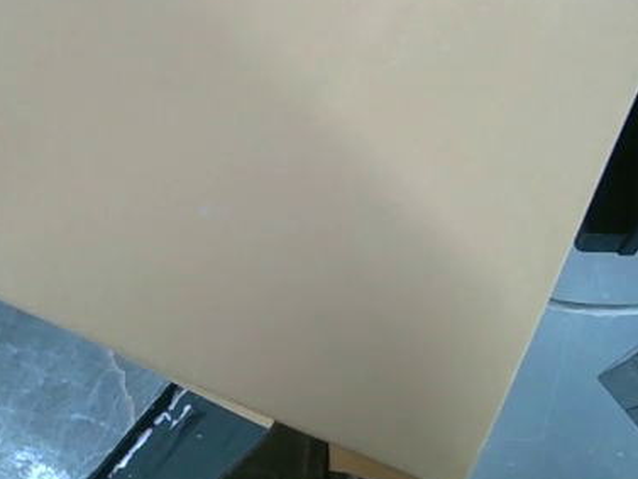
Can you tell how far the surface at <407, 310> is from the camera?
Depth: 97 millimeters.
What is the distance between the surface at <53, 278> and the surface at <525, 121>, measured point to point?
They're about 67 millimeters apart.
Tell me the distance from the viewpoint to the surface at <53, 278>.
Somewhere near 101 millimeters.
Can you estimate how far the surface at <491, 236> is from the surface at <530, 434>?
Around 449 millimeters, point to point.
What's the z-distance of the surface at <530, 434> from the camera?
Depth: 506 millimeters.
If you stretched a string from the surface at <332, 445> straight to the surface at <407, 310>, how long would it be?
Somewhere around 21 millimeters.
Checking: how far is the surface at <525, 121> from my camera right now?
Approximately 96 millimeters.
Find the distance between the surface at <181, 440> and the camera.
371 millimeters.
